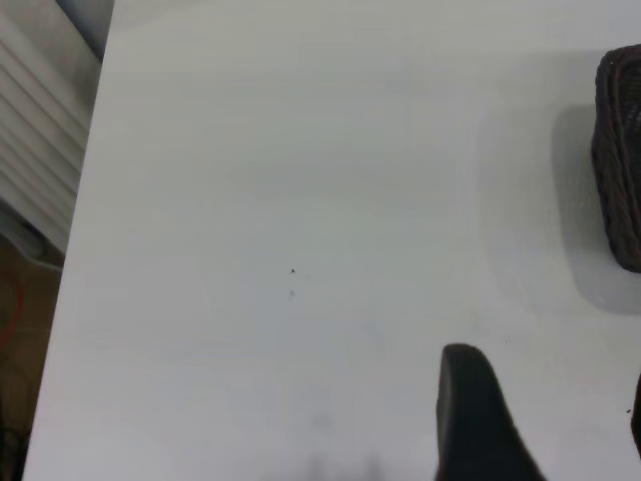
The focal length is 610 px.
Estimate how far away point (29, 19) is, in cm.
69.1
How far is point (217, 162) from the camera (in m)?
0.596
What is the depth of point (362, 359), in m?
0.519
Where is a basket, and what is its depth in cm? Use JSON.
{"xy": [621, 160], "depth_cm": 47.1}
